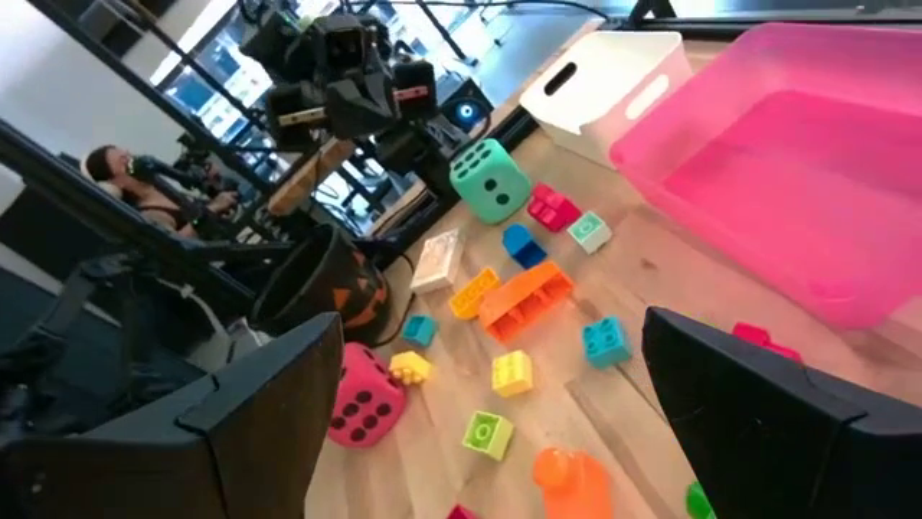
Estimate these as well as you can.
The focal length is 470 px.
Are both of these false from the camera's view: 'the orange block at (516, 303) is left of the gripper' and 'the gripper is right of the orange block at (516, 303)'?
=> Yes
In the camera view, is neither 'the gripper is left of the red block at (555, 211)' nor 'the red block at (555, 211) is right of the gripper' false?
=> Yes
